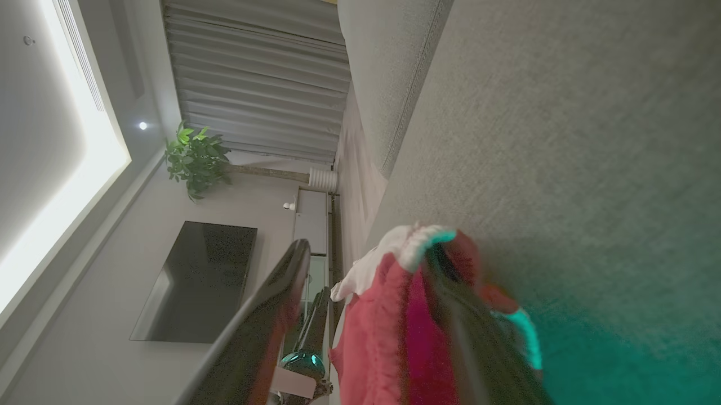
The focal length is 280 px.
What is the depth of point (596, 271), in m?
0.076
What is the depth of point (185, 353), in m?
2.088
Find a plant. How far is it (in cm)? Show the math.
Location: (196, 161)
Edge pixels: (176, 181), (221, 138)
Size in pixels = sqrt((221 - 176)^2 + (181 - 138)^2) = 62 px
Physical size ≈ 72.8 cm
Distance from the camera = focal length * physical size / size in pixels = 280 * 72.8 / 62 = 328.8 cm
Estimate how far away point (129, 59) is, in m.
2.846
